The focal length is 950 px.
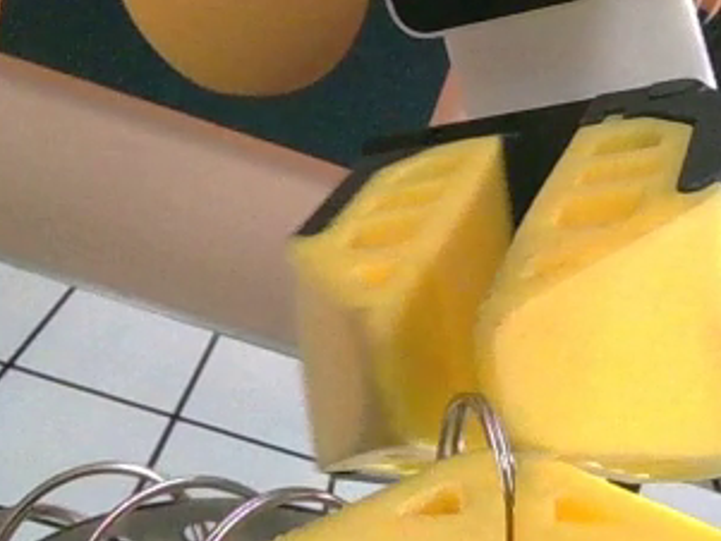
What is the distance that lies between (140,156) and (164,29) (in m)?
0.098

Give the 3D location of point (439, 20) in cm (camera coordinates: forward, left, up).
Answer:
(18.1, -1.5, 4.9)

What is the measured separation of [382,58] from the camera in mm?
661

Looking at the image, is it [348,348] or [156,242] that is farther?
[156,242]

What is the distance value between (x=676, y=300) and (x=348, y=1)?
22.52 inches

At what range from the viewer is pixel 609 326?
0.342ft

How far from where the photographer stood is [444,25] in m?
0.182

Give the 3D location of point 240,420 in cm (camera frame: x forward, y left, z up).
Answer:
(61.0, 7.1, -9.0)

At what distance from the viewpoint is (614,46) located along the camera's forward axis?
17.7cm

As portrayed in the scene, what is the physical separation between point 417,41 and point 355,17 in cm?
4.6

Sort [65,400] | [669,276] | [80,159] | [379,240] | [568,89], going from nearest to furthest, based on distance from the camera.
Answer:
[669,276]
[379,240]
[568,89]
[65,400]
[80,159]

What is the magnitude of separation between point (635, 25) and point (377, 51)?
499mm

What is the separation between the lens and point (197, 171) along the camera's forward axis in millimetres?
716

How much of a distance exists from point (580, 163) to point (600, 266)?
3.4 centimetres

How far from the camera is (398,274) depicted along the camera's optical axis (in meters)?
0.119

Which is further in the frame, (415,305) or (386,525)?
(415,305)

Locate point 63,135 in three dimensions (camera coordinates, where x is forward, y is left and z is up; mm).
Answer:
(717, 214, 100)

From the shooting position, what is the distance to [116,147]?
0.716m

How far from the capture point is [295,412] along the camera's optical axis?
63.1 centimetres

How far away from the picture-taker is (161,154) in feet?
2.340

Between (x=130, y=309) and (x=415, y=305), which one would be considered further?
(x=130, y=309)

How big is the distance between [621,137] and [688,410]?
1.95 inches

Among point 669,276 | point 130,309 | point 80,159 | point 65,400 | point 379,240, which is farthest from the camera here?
point 80,159
